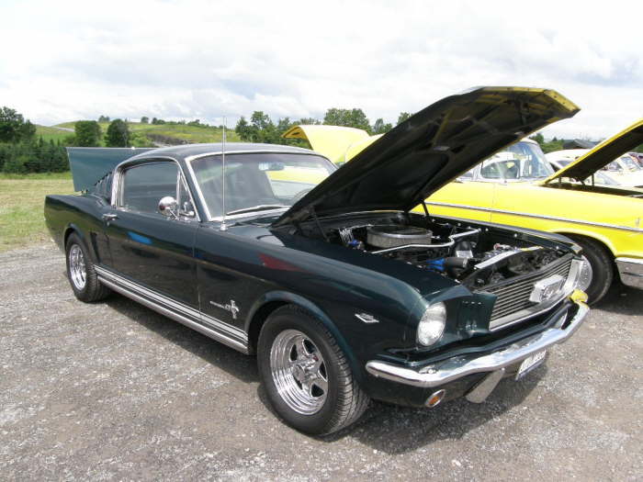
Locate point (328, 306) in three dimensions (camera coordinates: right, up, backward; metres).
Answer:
(0.03, -0.33, -2.44)

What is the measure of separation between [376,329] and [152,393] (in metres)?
1.73

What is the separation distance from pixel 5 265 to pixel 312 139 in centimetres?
550

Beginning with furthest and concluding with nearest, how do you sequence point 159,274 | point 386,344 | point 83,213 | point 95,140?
point 95,140 → point 83,213 → point 159,274 → point 386,344

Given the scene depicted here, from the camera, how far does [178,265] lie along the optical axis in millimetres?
3389

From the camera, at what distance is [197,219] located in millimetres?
3332

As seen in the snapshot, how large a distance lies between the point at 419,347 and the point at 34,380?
2717 mm

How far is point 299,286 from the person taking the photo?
8.42ft

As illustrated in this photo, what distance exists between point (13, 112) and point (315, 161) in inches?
2510

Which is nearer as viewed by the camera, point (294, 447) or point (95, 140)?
point (294, 447)

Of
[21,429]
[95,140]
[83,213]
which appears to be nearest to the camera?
[21,429]

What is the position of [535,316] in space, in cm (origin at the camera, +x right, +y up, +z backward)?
(124, -44, -278)

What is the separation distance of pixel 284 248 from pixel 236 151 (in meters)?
1.29

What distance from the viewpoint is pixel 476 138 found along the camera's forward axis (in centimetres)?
322

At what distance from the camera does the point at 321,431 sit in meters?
2.58

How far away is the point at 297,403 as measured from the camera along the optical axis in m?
2.78

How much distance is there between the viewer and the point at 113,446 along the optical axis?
2602mm

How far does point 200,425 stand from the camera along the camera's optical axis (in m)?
2.79

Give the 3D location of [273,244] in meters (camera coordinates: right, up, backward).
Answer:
(-0.28, -0.02, -2.84)

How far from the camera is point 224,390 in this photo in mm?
3188

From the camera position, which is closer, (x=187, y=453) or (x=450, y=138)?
(x=187, y=453)

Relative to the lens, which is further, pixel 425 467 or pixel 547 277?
pixel 547 277

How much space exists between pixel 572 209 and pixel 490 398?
8.70 ft
